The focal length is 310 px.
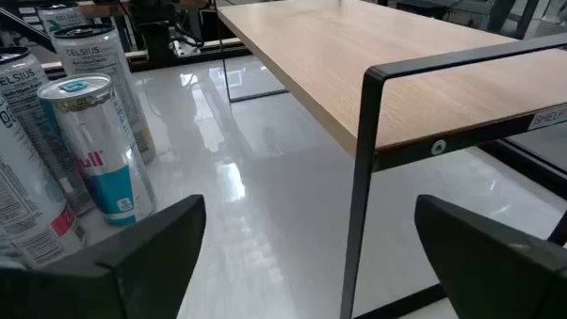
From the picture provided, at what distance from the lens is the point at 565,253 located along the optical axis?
6.4 centimetres

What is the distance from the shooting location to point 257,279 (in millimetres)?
240

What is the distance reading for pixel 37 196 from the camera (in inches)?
8.85

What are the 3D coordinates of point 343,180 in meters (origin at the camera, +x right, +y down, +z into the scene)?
(0.065, 0.023, 0.333)

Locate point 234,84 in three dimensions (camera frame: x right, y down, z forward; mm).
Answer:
(-91, -142, 575)

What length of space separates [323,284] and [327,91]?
0.150 m

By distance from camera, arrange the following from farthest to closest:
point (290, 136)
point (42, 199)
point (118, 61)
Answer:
point (290, 136)
point (118, 61)
point (42, 199)

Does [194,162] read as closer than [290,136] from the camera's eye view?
Yes

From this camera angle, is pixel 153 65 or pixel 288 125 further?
pixel 153 65

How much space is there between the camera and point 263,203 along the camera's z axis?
30.8cm

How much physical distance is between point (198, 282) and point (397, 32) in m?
0.266

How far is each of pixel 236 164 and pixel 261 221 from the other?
0.316 feet

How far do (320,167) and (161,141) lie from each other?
0.215m

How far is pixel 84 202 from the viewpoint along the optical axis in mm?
307

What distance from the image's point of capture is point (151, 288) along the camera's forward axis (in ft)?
0.229

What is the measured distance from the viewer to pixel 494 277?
0.240 feet

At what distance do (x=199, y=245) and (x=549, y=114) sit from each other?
0.559 ft

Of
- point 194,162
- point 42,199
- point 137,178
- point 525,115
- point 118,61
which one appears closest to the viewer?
point 525,115

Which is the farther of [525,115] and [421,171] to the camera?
[421,171]

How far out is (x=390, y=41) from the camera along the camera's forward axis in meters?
0.240

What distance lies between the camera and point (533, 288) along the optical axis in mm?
63

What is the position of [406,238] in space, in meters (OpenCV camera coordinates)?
(0.108, 0.069, 0.267)

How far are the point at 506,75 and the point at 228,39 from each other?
696mm
